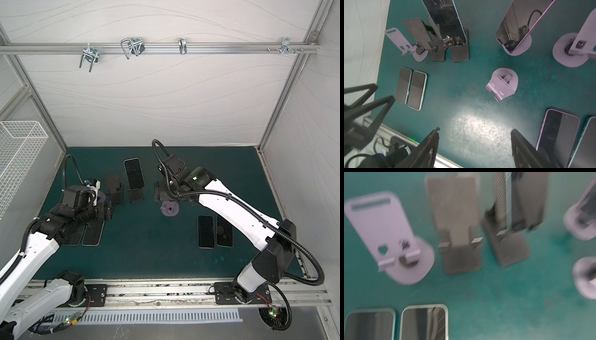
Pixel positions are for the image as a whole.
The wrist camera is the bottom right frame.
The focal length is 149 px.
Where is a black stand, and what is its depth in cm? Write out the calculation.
Position in the image: (457, 222)
Edge pixels: (434, 225), (480, 219)
Apparent span = √((480 − 434)² + (225 − 219)²) = 46 px
Real span ≈ 6.5 cm
Distance from the camera = focal length × real span ÷ apparent span = 149 × 6.5 ÷ 46 = 21.1 cm
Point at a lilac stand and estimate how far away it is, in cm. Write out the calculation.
Position in the image: (386, 239)
Edge pixels: (368, 250), (409, 222)
Apparent span = √((409 − 368)² + (250 − 222)²) = 50 px
Real span ≈ 6.4 cm
Distance from the camera = focal length × real span ÷ apparent span = 149 × 6.4 ÷ 50 = 19.1 cm
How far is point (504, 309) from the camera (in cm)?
27.1
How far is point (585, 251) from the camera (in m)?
0.33
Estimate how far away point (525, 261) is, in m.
0.30
